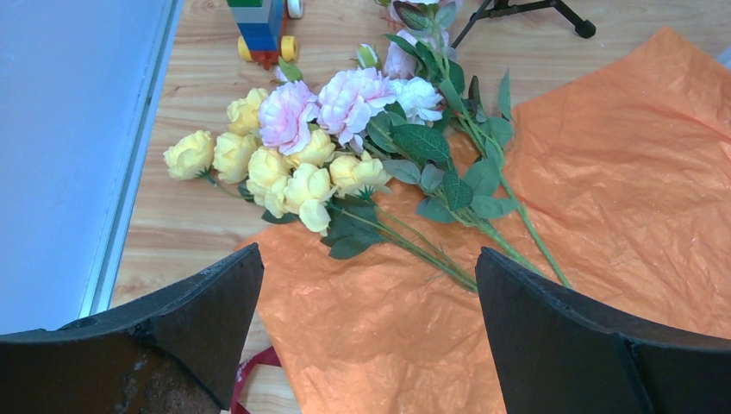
Camera-wise, the table at pixel x=198, y=224 or pixel x=221, y=316, which is closer? pixel x=221, y=316
Distance of the table at pixel x=198, y=224 relative to pixel x=221, y=316, in centimeters? 29.6 centimeters
What depth would a depth sensor at the camera report for pixel x=105, y=164, in centimeters? 42.5 centimeters
